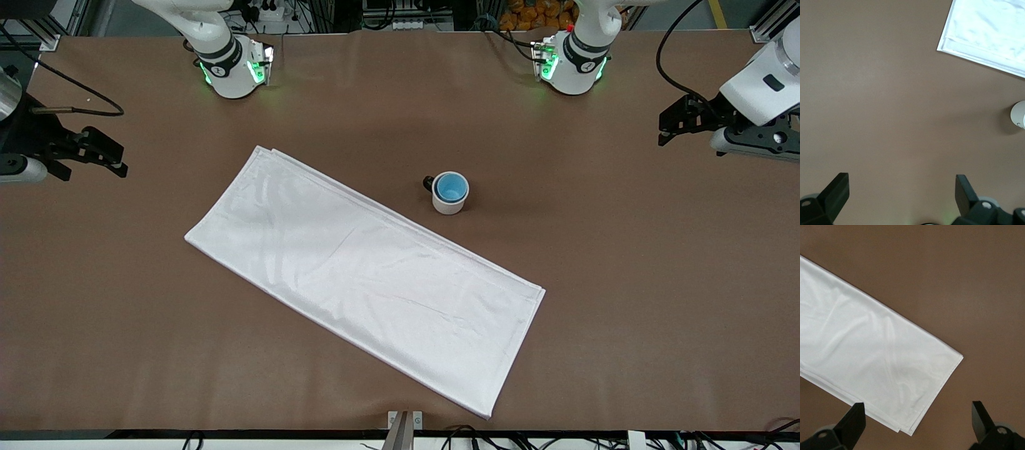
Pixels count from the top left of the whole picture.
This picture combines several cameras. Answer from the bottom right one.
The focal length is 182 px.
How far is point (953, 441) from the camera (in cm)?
63.3
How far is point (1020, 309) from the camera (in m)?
0.590
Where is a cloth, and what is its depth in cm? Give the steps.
Position in the image: (863, 355)
Opposite edges: (820, 387), (872, 298)
Size in the image = sqrt((872 - 820)^2 + (387 - 298)^2) = 103 px
Actual size ≈ 35.5 cm
Distance from the camera = focal length * actual size / size in the image = 182 * 35.5 / 103 = 62.7 cm
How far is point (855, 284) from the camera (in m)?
0.593
